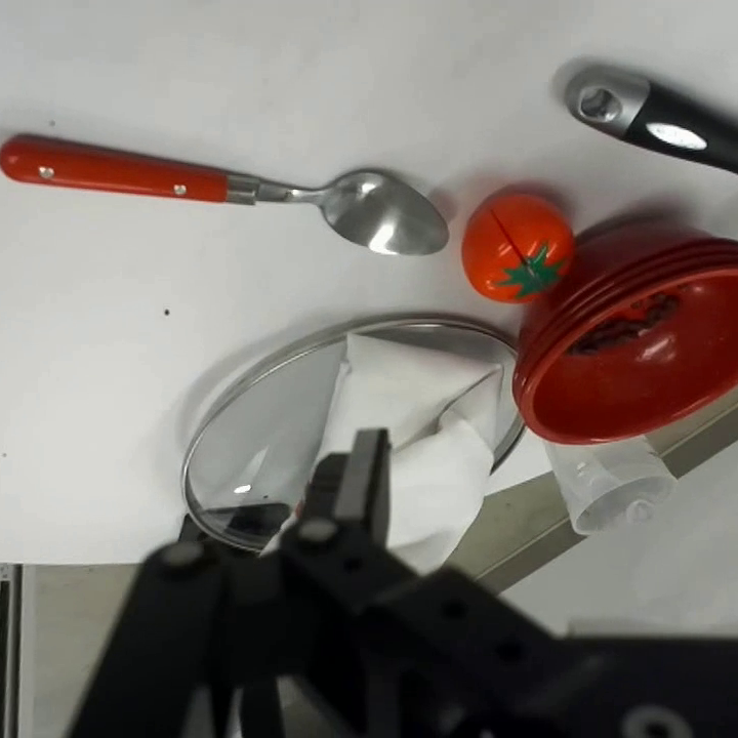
Between the stacked red bowls at (687, 369) and the tomato at (516, 251), the bigger one in real life is the stacked red bowls.
In this shot, the vertical image direction of the stacked red bowls at (687, 369) with respect to the tomato at (516, 251) is down.
If the robot picked up the tomato at (516, 251), it would carry it to the stacked red bowls at (687, 369) by moving it to the right in the frame.
